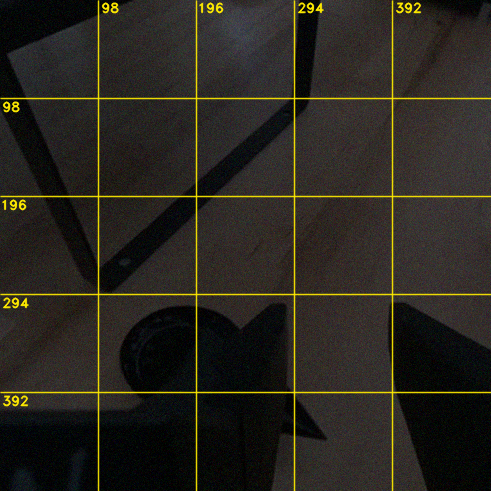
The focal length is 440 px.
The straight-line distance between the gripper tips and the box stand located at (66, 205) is 12.6 cm.
